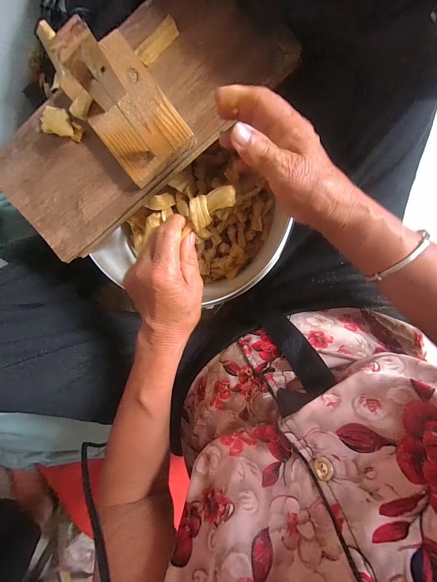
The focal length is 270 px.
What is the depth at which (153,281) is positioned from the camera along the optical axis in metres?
0.241

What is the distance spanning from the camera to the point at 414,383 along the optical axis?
0.606 ft

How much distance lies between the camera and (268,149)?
215 mm

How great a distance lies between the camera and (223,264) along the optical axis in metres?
0.484

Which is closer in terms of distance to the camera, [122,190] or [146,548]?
[146,548]

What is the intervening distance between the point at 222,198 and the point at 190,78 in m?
0.184

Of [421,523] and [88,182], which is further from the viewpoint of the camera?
[88,182]

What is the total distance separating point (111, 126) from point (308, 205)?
0.810ft

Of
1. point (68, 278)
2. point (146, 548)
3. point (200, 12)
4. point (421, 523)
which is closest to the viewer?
point (421, 523)

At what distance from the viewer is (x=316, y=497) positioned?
18.9 cm

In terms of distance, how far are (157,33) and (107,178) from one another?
173mm

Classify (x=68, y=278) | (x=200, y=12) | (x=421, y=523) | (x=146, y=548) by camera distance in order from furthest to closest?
1. (x=68, y=278)
2. (x=200, y=12)
3. (x=146, y=548)
4. (x=421, y=523)

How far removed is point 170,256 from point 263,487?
20.1 cm

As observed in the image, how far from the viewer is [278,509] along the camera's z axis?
0.192 m

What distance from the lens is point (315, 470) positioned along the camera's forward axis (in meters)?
0.199

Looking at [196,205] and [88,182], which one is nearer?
[196,205]

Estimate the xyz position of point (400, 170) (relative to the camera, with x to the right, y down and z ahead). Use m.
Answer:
(0.213, -0.141, 0.316)

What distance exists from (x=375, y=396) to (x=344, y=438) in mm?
38

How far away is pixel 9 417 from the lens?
484mm

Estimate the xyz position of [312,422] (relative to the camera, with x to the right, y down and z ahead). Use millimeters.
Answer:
(72, 100, 205)

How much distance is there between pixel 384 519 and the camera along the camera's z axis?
0.153 meters

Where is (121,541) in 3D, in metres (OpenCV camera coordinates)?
(-0.084, 0.217, 0.233)

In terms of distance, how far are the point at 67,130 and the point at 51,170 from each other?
0.054 metres
